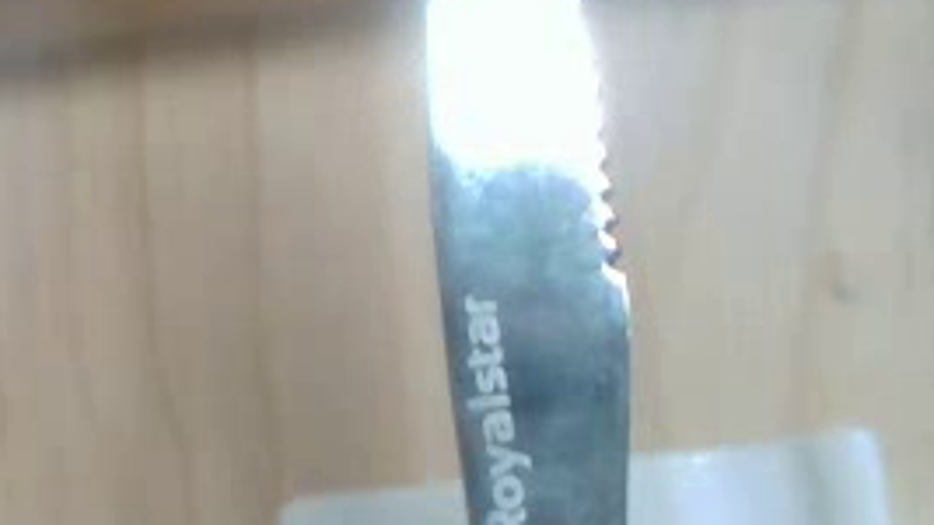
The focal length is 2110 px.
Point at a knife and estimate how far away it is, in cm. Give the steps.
Position in the image: (519, 152)
Opposite edges: (443, 280), (617, 263)
Apparent span = √((617 - 443)² + (280 - 263)²) = 175 px
True span ≈ 1.4 cm
Depth = focal length · true span / apparent span = 2110 · 1.4 / 175 = 16.9 cm
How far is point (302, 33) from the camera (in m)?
0.30
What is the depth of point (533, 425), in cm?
16.9
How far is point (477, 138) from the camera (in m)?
0.17
